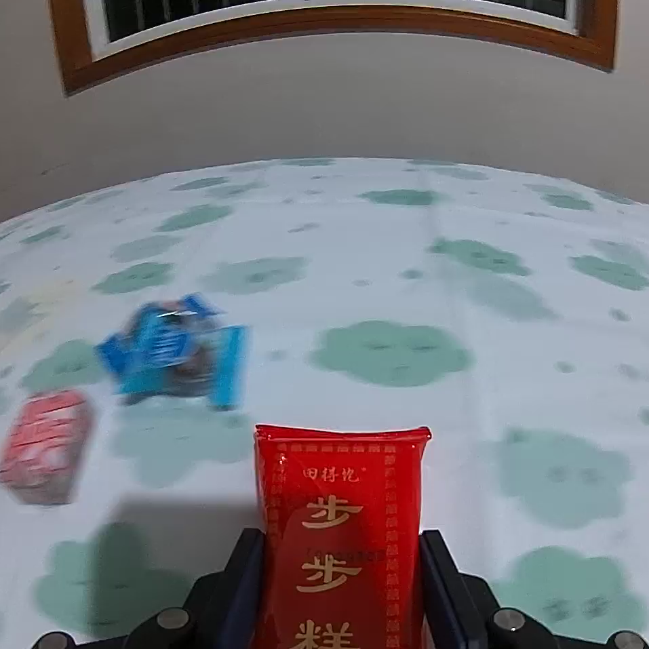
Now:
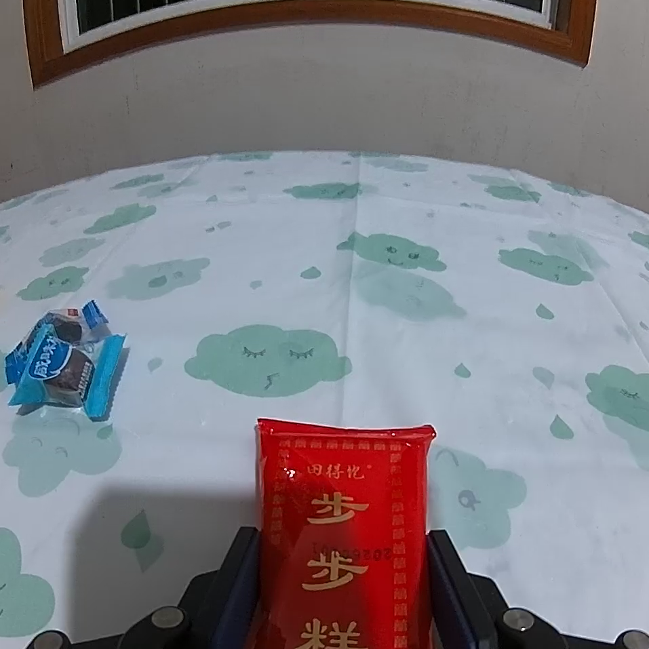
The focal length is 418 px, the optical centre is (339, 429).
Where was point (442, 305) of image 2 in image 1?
[535, 306]
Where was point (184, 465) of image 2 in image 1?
hidden
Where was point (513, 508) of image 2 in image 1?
[619, 486]
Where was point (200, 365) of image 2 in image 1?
[329, 357]
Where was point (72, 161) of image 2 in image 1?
[108, 168]
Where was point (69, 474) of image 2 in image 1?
[199, 463]
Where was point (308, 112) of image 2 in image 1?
[346, 120]
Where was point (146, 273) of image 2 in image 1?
[241, 269]
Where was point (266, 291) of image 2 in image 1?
[374, 290]
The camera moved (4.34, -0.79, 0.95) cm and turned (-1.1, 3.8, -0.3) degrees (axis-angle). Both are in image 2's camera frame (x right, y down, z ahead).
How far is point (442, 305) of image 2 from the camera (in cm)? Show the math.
Match in image 1: (535, 306)
Lens distortion: too large to triangulate
Depth ≈ 20.6 cm
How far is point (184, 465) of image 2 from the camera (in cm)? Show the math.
Match in image 1: hidden, so can't triangulate
Depth ≈ 14.5 cm
